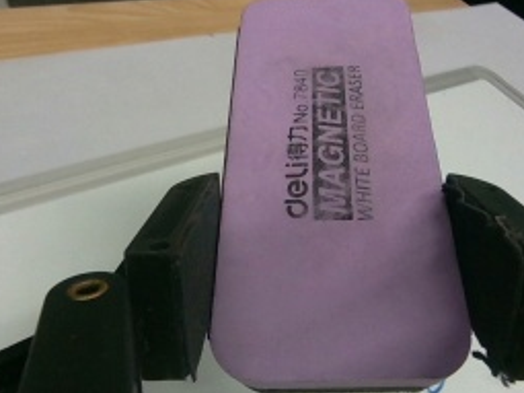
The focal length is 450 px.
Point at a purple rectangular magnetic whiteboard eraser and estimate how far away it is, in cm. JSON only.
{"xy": [340, 317], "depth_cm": 8.1}
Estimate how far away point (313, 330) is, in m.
0.080
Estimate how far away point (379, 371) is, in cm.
7.7
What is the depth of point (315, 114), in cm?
10.0
